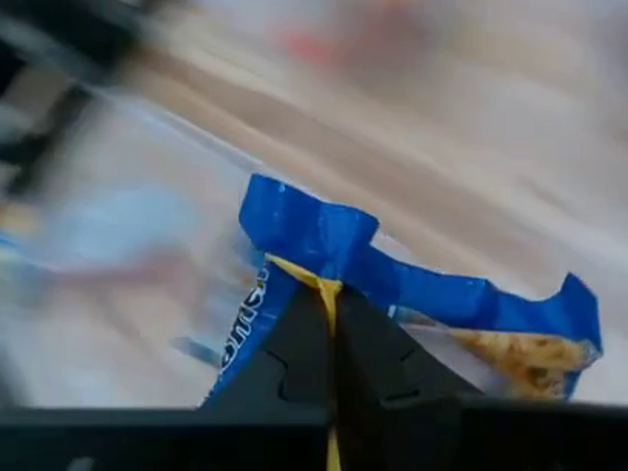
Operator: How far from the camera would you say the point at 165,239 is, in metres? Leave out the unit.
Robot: 0.42
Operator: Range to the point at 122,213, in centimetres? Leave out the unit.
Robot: 45
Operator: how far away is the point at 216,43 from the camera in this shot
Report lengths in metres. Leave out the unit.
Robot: 0.46
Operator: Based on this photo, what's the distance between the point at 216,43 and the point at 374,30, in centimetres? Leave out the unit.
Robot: 16
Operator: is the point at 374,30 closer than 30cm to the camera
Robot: No
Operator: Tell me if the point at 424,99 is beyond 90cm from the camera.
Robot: No
